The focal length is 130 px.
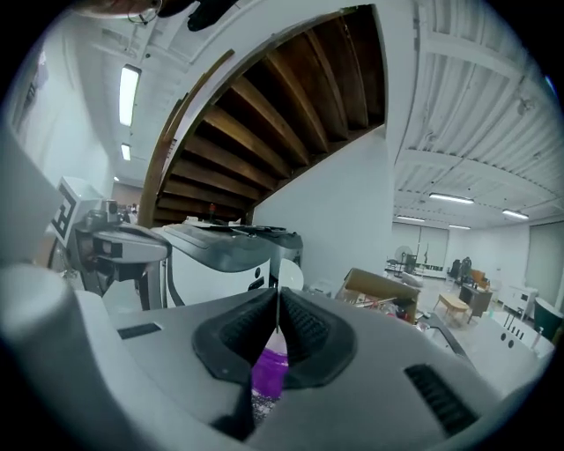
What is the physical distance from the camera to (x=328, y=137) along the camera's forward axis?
4.476ft

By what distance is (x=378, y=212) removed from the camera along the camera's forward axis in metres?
1.325

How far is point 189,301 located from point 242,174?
1.225 m

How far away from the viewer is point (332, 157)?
1467 mm

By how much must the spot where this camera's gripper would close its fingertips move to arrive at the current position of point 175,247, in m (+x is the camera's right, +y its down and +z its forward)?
(-0.426, 0.040, 0.347)

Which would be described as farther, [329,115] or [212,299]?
[329,115]

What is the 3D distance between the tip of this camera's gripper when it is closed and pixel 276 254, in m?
0.969

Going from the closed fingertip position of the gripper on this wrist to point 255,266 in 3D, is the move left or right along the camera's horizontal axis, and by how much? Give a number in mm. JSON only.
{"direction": "left", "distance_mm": 118}

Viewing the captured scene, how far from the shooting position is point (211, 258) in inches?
17.49

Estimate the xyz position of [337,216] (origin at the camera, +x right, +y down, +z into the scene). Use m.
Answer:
(0.647, -0.095, 1.501)

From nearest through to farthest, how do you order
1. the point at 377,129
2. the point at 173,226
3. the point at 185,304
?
1. the point at 185,304
2. the point at 173,226
3. the point at 377,129

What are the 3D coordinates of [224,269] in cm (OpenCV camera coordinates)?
(-21.4, 16.6, 45.6)

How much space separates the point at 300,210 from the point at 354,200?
659 mm

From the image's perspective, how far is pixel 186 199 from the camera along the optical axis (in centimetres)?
142.2

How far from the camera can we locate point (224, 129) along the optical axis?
823 mm

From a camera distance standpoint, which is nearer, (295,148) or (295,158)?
(295,148)

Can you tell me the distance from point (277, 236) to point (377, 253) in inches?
46.88

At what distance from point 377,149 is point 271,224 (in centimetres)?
166.7

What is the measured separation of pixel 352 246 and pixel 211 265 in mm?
1483

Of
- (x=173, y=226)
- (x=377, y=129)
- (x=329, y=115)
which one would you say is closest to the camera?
(x=173, y=226)

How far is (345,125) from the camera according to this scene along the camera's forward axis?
1155 millimetres

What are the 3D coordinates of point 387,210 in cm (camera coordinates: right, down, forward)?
(120.3, -15.2, 129.0)

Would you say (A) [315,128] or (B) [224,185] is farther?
(B) [224,185]

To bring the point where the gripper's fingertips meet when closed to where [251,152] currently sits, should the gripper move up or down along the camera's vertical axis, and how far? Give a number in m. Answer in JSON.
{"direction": "up", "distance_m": 0.721}

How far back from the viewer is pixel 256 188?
5.899 ft

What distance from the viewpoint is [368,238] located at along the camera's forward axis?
1.372 m

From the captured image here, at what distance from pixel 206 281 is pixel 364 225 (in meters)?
1.563
